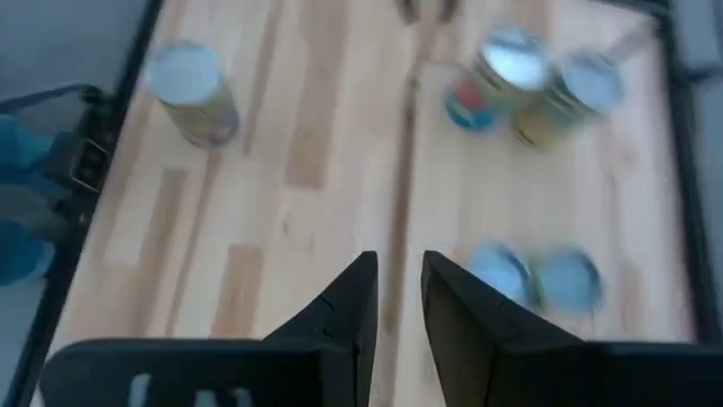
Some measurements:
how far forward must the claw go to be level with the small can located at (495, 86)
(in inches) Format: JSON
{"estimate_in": 11.0}
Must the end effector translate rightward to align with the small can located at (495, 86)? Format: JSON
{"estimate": true}
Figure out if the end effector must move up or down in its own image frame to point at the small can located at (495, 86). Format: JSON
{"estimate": "up"}
